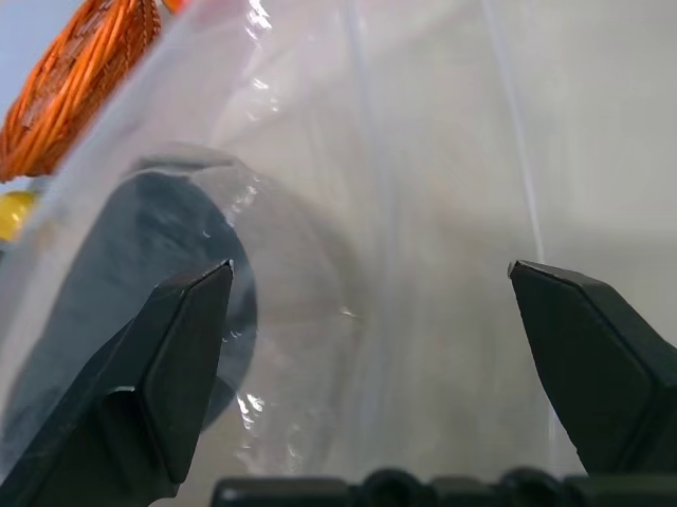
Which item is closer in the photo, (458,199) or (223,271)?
(223,271)

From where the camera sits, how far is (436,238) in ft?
0.493

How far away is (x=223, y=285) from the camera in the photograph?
0.319 ft

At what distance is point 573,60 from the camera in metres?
0.147

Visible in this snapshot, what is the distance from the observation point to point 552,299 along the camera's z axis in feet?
0.276

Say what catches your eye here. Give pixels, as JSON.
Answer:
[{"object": "crinkled bag", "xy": [403, 212]}, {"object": "cap", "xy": [136, 275]}]

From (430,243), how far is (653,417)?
0.095 metres

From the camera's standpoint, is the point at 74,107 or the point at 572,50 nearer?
the point at 572,50

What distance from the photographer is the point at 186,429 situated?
7.3 cm

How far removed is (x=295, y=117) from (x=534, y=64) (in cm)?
12.6

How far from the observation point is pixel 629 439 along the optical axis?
0.064 meters

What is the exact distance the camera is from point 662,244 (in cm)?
11.4

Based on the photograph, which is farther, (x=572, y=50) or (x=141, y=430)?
(x=572, y=50)

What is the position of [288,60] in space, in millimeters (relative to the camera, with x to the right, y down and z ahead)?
(-30, -123, 268)

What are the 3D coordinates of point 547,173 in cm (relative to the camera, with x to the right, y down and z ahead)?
(7.0, -2.6, 13.8)

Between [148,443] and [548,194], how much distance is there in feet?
0.426

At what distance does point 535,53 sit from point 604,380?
134 mm

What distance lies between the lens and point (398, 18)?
8.42 inches
